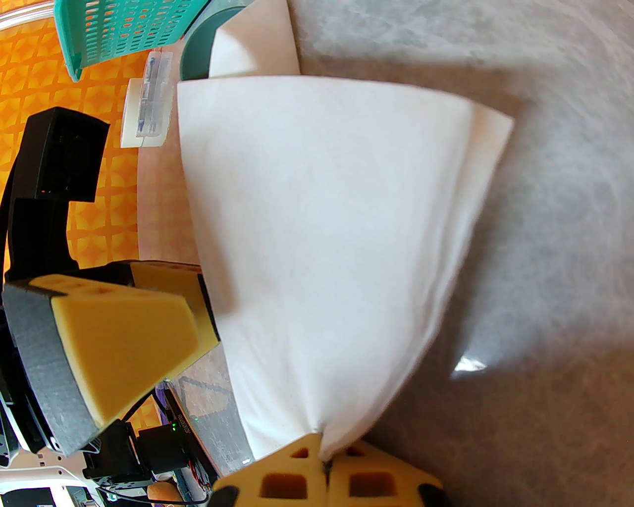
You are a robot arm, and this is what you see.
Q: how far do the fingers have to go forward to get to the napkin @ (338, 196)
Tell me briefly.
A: Around 12 millimeters to go.
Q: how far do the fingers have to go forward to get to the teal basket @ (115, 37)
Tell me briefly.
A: Around 170 millimeters to go.
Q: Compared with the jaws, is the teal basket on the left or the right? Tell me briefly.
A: That's left.
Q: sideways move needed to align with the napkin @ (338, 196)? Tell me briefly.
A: It comes to 1 millimeter right.
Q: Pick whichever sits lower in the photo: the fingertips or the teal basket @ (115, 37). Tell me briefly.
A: In the photo, the fingertips appear lower than the teal basket @ (115, 37).
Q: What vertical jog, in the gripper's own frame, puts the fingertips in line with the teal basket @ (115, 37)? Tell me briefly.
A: Shift 172 millimeters up.
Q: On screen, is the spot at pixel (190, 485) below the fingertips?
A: Yes.
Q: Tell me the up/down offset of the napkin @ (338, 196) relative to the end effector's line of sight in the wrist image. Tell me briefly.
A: Nudge it 67 millimeters up.
